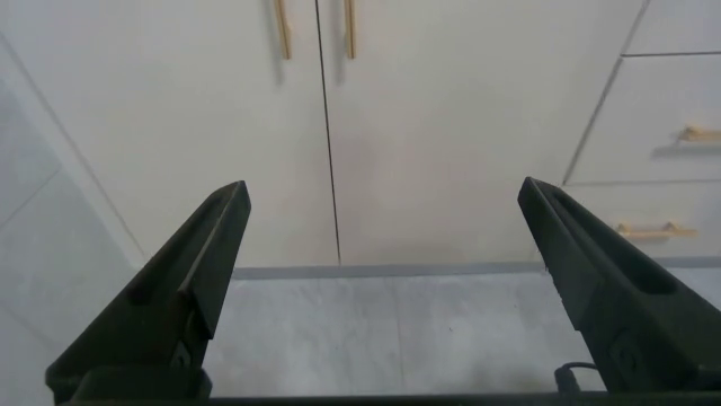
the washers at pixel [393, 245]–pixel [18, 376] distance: Not in the image
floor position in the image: [383, 328]
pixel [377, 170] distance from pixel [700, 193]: 56 cm
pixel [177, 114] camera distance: 50 cm
